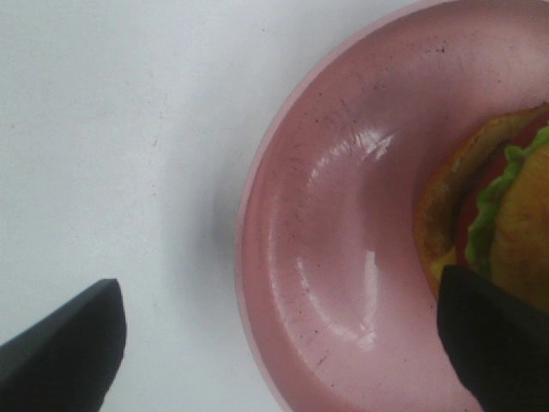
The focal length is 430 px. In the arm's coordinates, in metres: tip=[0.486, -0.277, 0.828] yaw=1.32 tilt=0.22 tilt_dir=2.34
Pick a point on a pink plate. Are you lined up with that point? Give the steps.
Pink plate: at (326, 241)
Where the gripper would land: (253, 235)
Gap right in the picture: about 0.033 m
Gap up in the picture: about -0.004 m
Picture right, in the arm's axes = (cos(yaw), sin(yaw)) = (cos(1.32), sin(1.32)) = (0.248, 0.969)
Picture up, in the arm's axes = (-sin(yaw), cos(yaw)) = (-0.969, 0.248)
Move = gap right * picture right + gap up * picture up = 0.033 * (0.248, 0.969) + (-0.004) * (-0.969, 0.248) = (0.012, 0.031) m
Target = tip + move = (0.486, -0.277) + (0.012, 0.031) = (0.498, -0.246) m
Length of the move = sqrt(0.012^2 + 0.031^2) = 0.033 m
Lined up (within 0.02 m)? 0.033 >= 0.02, so no
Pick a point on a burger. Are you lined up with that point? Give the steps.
Burger: at (506, 215)
Where the gripper would land: (253, 235)
Gap right in the picture: about 0.071 m
Gap up in the picture: about 0.022 m
Picture right, in the arm's axes = (cos(yaw), sin(yaw)) = (cos(1.32), sin(1.32)) = (0.248, 0.969)
Picture up, in the arm's axes = (-sin(yaw), cos(yaw)) = (-0.969, 0.248)
Move = gap right * picture right + gap up * picture up = 0.071 * (0.248, 0.969) + 0.022 * (-0.969, 0.248) = (-0.004, 0.074) m
Target = tip + move = (0.486, -0.277) + (-0.004, 0.074) = (0.482, -0.203) m
Length of the move = sqrt((-0.004)^2 + 0.074^2) = 0.074 m
Lined up (within 0.02 m)? 0.074 >= 0.02, so no
